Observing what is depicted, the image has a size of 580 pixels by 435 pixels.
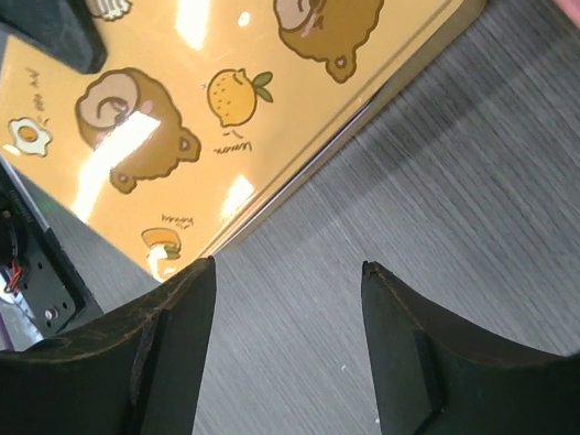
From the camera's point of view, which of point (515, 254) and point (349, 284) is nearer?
point (515, 254)

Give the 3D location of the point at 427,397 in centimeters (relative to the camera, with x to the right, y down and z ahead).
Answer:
(2.4, 3.1, 7.5)

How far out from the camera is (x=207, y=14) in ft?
0.485

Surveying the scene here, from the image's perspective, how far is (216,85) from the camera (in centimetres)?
15.9

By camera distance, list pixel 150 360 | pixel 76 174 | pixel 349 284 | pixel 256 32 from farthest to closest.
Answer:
pixel 349 284, pixel 76 174, pixel 256 32, pixel 150 360

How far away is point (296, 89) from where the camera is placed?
150 millimetres

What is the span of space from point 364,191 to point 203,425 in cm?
22.7

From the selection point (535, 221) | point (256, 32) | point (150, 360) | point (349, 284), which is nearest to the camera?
point (150, 360)

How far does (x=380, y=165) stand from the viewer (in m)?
0.201

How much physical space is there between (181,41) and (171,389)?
117 mm

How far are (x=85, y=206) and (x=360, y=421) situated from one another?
0.189 m

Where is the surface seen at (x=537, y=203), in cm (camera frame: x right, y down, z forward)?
(10.0, -0.6, 17.2)

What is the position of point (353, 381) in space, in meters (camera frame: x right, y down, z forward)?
(0.036, 0.092, 0.240)

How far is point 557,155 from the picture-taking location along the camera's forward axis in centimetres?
16.4

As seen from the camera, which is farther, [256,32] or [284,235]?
[284,235]

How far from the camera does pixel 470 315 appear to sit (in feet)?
0.647

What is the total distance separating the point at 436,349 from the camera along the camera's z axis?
0.073m

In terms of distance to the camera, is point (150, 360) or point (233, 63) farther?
point (233, 63)

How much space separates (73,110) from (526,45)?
181 millimetres

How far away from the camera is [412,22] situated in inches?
5.08

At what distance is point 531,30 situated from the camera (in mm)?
158

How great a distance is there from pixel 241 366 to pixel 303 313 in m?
0.069
